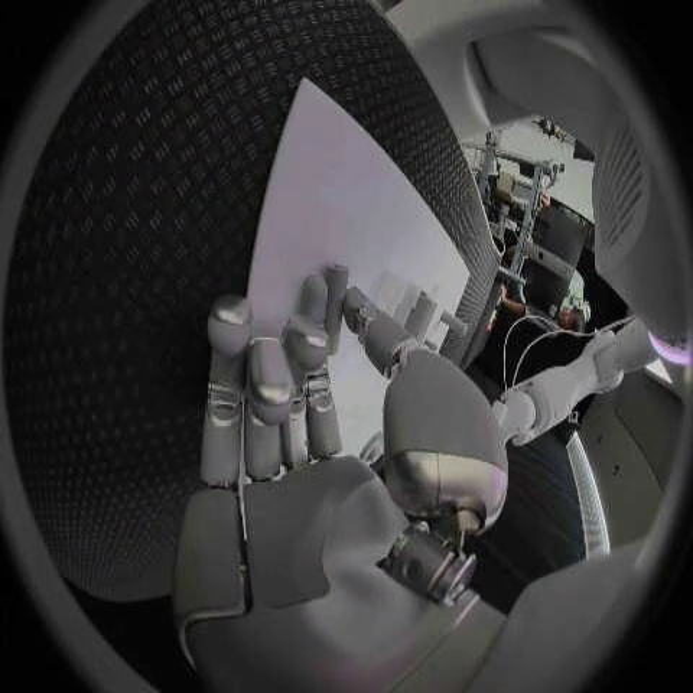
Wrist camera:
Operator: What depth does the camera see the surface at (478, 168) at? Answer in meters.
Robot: Approx. 1.122m
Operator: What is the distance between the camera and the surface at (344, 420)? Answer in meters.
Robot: Approx. 0.226m
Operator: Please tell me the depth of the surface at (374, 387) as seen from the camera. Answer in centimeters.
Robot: Approx. 24.1cm
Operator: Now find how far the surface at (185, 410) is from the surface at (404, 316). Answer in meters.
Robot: Approx. 0.215m
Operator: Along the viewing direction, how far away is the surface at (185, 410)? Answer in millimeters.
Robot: Approx. 101mm
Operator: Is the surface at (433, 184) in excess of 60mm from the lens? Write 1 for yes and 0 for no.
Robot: 1
